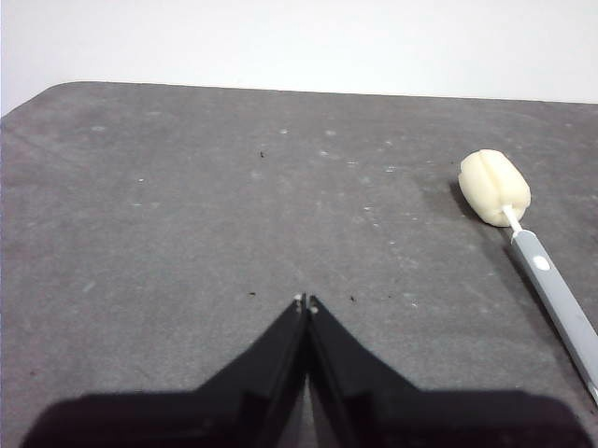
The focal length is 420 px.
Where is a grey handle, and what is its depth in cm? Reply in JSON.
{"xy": [576, 330], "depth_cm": 27.5}
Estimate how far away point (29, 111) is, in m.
0.569
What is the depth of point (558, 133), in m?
0.628
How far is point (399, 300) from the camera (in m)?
0.309
